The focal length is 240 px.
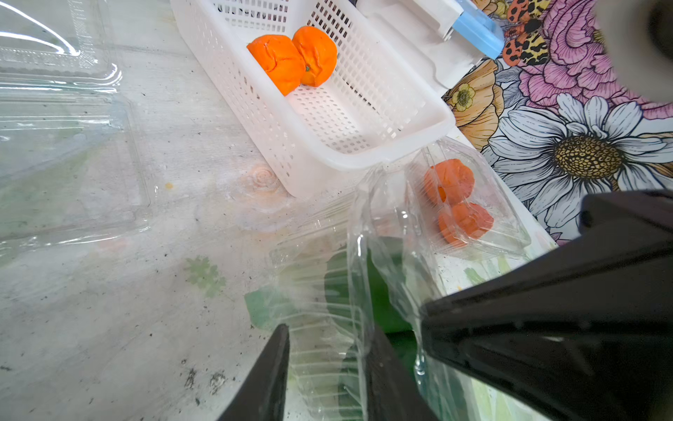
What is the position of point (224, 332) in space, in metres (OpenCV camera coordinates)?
(-0.074, 0.084, 0.166)

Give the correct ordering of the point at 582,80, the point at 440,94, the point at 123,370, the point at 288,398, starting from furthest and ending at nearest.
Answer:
1. the point at 582,80
2. the point at 440,94
3. the point at 288,398
4. the point at 123,370

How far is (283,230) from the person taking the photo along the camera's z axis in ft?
0.74

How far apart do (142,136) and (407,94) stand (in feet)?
1.07

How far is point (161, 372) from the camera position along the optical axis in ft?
0.47

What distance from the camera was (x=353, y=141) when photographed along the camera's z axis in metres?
0.35

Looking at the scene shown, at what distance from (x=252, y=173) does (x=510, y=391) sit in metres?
0.23

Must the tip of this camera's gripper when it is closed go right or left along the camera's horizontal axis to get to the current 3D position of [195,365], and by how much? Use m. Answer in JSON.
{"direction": "left", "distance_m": 0.085}

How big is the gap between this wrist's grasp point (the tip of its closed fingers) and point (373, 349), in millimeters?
22

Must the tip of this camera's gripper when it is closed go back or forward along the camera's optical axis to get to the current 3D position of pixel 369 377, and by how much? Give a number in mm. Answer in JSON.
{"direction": "back", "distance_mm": 17}

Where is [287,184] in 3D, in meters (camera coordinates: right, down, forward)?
(-0.042, -0.018, 0.238)

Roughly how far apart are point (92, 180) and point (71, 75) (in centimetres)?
11.1

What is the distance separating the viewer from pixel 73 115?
0.19m

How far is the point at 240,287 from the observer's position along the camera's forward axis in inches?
7.26

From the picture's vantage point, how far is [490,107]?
59.6 centimetres

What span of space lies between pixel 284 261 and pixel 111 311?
0.377ft

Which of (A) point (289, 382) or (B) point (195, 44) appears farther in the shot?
(B) point (195, 44)

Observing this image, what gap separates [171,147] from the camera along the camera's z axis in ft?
0.71

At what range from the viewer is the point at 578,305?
0.233 feet

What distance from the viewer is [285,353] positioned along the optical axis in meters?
0.09

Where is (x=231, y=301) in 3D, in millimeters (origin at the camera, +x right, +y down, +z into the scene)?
(-73, 68, 177)

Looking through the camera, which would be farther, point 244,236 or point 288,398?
point 244,236

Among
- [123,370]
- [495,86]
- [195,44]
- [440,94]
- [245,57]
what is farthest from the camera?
[495,86]

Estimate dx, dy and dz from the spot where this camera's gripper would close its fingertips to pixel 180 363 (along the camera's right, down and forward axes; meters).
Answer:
(-0.093, 0.043, 0.052)

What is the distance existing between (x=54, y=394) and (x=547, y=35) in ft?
2.70

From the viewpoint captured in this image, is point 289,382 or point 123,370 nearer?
point 123,370

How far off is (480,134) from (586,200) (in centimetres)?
61.9
